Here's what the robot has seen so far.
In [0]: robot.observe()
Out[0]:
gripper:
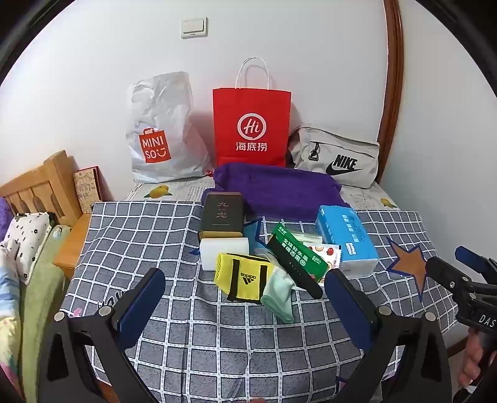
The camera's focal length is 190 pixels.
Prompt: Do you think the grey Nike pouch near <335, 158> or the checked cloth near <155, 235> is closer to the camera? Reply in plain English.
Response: Between the grey Nike pouch near <335, 158> and the checked cloth near <155, 235>, the one more in the foreground is the checked cloth.

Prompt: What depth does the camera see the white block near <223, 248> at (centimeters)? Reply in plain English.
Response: The depth of the white block near <223, 248> is 30.4 centimetres.

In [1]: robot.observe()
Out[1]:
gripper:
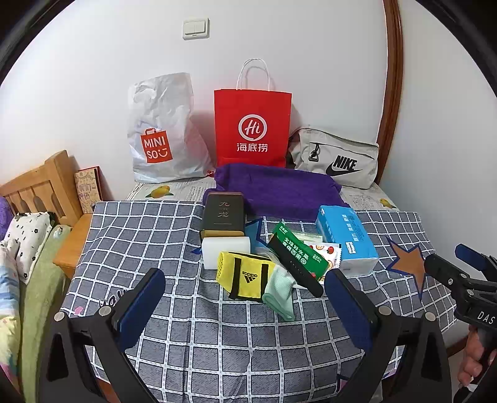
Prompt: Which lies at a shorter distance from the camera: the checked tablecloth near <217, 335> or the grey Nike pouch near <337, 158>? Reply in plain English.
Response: The nearer to the camera, of the checked tablecloth near <217, 335> and the grey Nike pouch near <337, 158>, is the checked tablecloth.

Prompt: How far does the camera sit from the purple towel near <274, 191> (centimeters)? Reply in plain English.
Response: The camera's distance to the purple towel near <274, 191> comes out to 53.3 centimetres.

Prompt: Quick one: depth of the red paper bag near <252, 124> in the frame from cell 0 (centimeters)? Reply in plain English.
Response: The scene depth at the red paper bag near <252, 124> in the frame from cell 0 is 51.9 centimetres.

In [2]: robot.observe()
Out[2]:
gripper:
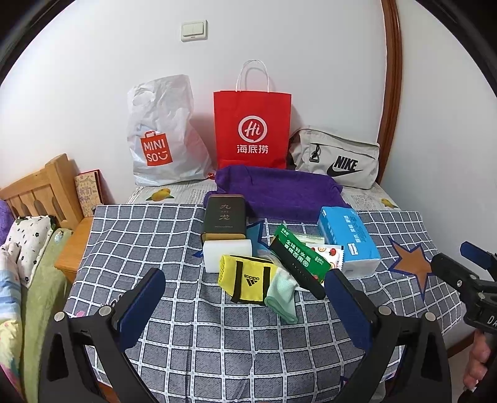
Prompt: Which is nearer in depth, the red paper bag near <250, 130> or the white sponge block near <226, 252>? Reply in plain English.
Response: The red paper bag near <250, 130> and the white sponge block near <226, 252> differ in depth, and the closer of them is the white sponge block.

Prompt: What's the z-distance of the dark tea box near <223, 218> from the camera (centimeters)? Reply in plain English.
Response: The photo places the dark tea box near <223, 218> at a depth of 34.8 centimetres.

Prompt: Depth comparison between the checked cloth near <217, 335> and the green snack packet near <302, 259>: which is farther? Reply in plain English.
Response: Comparing the green snack packet near <302, 259> and the checked cloth near <217, 335>, the more distant object is the green snack packet.

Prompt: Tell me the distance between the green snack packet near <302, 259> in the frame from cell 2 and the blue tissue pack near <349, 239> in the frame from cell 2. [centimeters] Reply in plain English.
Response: The segment joining the green snack packet near <302, 259> in the frame from cell 2 and the blue tissue pack near <349, 239> in the frame from cell 2 has a length of 10.9 centimetres.

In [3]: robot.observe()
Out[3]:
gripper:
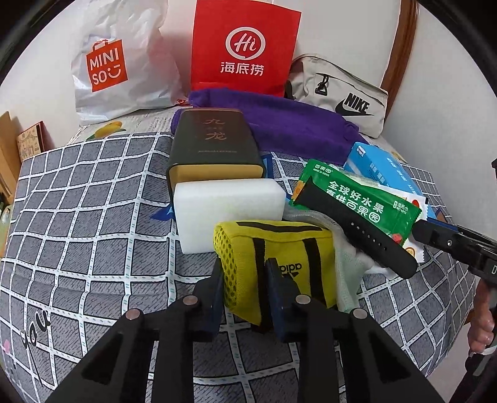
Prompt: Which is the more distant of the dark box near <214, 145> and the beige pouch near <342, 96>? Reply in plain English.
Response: Ranking the dark box near <214, 145> and the beige pouch near <342, 96> by depth, the farther comes out as the beige pouch.

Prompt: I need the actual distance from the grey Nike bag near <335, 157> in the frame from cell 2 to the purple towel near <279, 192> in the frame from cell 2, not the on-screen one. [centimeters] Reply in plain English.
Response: The purple towel near <279, 192> in the frame from cell 2 lies at a distance from the grey Nike bag near <335, 157> in the frame from cell 2 of about 23.4 centimetres.

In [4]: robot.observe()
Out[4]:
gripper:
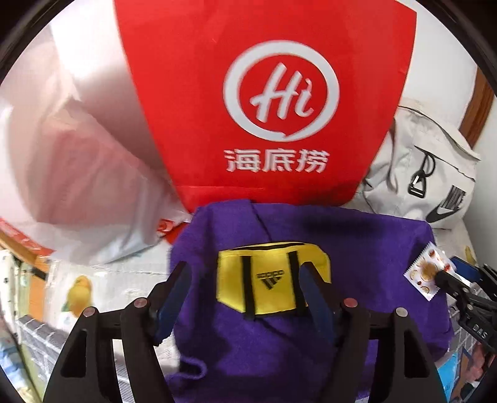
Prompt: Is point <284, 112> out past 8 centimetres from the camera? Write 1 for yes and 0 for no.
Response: 1

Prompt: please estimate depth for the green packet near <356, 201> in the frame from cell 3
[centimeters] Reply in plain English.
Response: The green packet near <356, 201> in the frame from cell 3 appears at a camera distance of 14.6 centimetres.

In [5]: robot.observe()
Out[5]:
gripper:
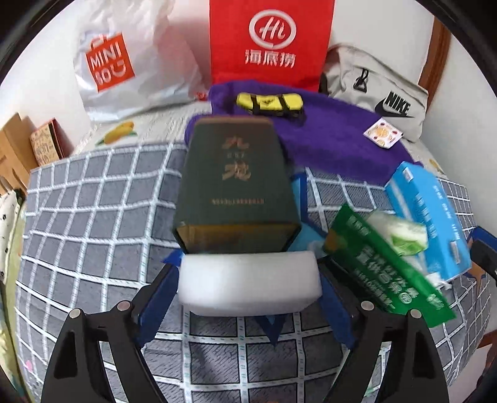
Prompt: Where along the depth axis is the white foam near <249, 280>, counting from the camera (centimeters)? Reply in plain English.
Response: In this image, the depth of the white foam near <249, 280> is roughly 9.8 centimetres.

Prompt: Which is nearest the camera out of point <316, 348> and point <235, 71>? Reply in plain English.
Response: Of point <316, 348> and point <235, 71>, the camera is closer to point <316, 348>.

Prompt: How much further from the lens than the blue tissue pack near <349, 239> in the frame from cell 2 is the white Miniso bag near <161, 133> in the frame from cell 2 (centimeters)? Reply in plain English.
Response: Compared with the blue tissue pack near <349, 239> in the frame from cell 2, the white Miniso bag near <161, 133> in the frame from cell 2 is farther from the lens by 12.0 centimetres.

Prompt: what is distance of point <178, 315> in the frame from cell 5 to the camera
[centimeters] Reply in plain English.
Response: In camera coordinates, point <178, 315> in the frame from cell 5 has a depth of 12.3 centimetres.

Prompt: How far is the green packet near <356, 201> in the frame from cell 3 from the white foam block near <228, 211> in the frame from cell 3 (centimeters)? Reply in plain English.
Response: The green packet near <356, 201> in the frame from cell 3 and the white foam block near <228, 211> in the frame from cell 3 sit about 11.0 centimetres from each other.

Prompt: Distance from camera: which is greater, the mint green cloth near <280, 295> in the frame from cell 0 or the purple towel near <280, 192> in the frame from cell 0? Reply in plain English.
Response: Given the mint green cloth near <280, 295> in the frame from cell 0 and the purple towel near <280, 192> in the frame from cell 0, the farther one from the lens is the purple towel.

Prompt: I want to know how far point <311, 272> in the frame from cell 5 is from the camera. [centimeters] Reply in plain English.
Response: The camera is separated from point <311, 272> in the frame from cell 5 by 10.0 centimetres.

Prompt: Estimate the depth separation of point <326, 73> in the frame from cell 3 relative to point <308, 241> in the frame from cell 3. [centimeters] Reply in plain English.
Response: Seen from the camera, point <326, 73> in the frame from cell 3 lies further off than point <308, 241> in the frame from cell 3 by about 22.7 centimetres.

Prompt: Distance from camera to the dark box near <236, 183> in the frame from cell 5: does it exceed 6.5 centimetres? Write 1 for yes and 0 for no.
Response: 1

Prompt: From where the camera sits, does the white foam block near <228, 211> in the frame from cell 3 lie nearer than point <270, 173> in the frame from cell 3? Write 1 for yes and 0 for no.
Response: 1

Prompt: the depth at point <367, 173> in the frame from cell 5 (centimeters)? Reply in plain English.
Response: The camera's distance to point <367, 173> in the frame from cell 5 comes out to 20.8 centimetres.

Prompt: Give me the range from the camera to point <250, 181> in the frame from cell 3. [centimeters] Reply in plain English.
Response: The photo places point <250, 181> in the frame from cell 3 at a depth of 13.8 centimetres.

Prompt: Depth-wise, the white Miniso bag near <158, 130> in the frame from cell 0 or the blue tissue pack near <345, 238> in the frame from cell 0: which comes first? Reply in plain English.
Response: Between the white Miniso bag near <158, 130> in the frame from cell 0 and the blue tissue pack near <345, 238> in the frame from cell 0, the lens is nearest to the blue tissue pack.

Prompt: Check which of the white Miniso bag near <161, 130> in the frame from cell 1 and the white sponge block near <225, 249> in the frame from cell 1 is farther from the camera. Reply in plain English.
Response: In terms of distance to the camera, between the white Miniso bag near <161, 130> in the frame from cell 1 and the white sponge block near <225, 249> in the frame from cell 1 the larger belongs to the white Miniso bag.

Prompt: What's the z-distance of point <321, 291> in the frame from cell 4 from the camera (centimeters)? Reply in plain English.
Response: Point <321, 291> in the frame from cell 4 lies at roughly 8.0 centimetres from the camera.

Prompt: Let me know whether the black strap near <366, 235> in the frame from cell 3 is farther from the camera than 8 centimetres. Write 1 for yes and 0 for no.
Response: 1

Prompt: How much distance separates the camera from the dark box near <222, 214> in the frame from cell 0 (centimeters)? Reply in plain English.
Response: The dark box near <222, 214> in the frame from cell 0 has a depth from the camera of 35.0 centimetres.

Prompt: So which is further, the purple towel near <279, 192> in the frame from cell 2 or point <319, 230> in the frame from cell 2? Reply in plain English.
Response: Of the purple towel near <279, 192> in the frame from cell 2 and point <319, 230> in the frame from cell 2, the more distant from the viewpoint is the purple towel near <279, 192> in the frame from cell 2.

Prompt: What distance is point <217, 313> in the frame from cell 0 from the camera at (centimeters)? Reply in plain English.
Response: From where the picture was taken, point <217, 313> in the frame from cell 0 is about 25.9 centimetres away.

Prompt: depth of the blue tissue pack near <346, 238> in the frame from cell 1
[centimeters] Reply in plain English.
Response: The blue tissue pack near <346, 238> in the frame from cell 1 sits 31.6 centimetres from the camera.

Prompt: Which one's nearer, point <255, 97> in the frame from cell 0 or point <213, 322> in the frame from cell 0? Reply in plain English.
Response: Depth-wise, of point <255, 97> in the frame from cell 0 and point <213, 322> in the frame from cell 0, the nearer is point <213, 322> in the frame from cell 0.

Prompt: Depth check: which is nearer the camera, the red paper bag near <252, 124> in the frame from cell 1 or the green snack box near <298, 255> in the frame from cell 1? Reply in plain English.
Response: Out of the red paper bag near <252, 124> in the frame from cell 1 and the green snack box near <298, 255> in the frame from cell 1, closest to the camera is the green snack box.

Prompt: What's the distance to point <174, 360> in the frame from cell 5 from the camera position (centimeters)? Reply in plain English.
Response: The photo places point <174, 360> in the frame from cell 5 at a depth of 10.0 centimetres.

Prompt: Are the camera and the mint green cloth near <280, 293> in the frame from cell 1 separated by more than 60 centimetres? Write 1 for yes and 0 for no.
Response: 0

